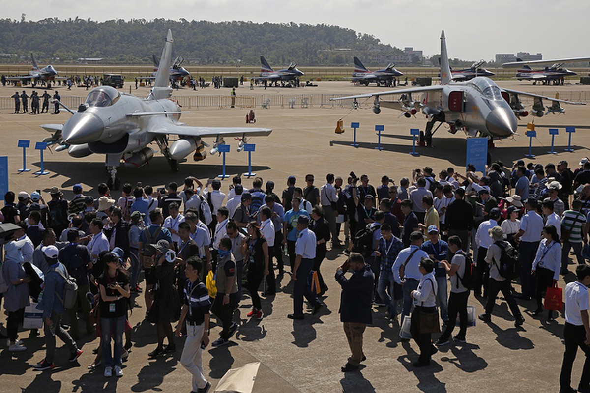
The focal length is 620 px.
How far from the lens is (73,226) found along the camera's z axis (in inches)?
362

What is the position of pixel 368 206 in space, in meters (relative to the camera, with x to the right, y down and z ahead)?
(1.28, 0.17, 10.79)

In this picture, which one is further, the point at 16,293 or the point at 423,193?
the point at 423,193

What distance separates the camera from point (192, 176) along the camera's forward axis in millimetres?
20594

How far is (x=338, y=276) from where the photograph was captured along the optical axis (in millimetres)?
7246

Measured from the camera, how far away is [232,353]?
7926 mm

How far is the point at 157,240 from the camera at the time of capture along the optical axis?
8.75m

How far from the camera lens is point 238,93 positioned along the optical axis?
217 feet

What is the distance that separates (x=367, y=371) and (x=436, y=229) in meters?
2.28

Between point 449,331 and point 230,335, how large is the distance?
9.71 ft

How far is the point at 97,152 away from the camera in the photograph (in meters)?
18.5

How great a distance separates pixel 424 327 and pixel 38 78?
7021 cm

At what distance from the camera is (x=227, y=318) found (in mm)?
8180

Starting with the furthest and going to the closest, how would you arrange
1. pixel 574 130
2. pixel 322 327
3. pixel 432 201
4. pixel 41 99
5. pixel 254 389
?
pixel 41 99 → pixel 574 130 → pixel 432 201 → pixel 322 327 → pixel 254 389

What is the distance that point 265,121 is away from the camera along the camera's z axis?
37.8 m

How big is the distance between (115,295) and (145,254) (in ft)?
3.46

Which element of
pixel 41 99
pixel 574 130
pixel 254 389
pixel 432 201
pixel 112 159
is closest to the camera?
pixel 254 389

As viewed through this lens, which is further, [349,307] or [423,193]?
[423,193]

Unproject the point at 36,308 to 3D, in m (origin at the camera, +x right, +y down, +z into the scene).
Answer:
(-3.15, 1.37, 7.50)

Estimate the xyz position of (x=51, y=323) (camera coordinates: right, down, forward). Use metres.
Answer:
(-2.91, 1.52, 7.38)

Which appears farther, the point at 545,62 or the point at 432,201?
the point at 545,62

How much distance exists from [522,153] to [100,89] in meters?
17.4

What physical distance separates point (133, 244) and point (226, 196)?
820 cm
